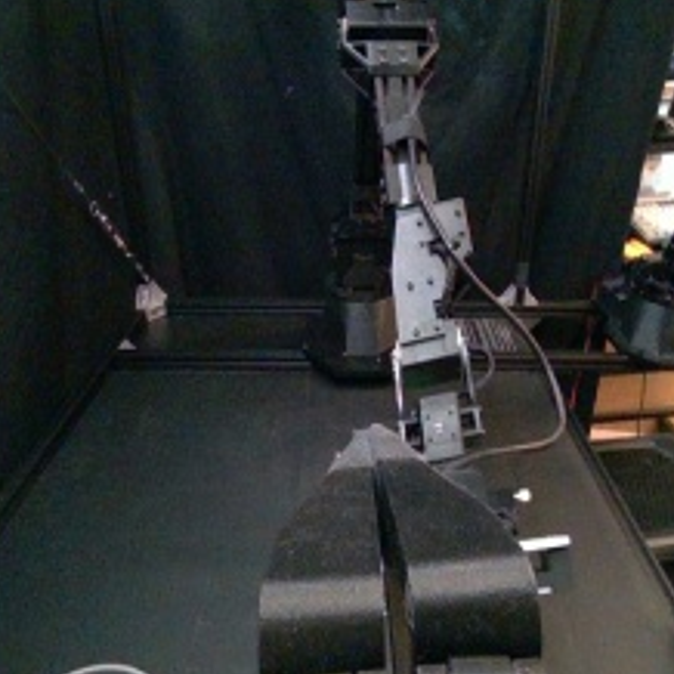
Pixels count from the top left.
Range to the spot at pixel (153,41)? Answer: 95.3 centimeters.
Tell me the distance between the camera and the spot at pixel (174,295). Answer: 110.6 centimeters.
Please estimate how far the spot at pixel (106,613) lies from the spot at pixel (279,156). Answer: 71.3 centimeters.
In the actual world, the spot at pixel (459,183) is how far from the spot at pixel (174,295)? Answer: 65.1 centimeters.
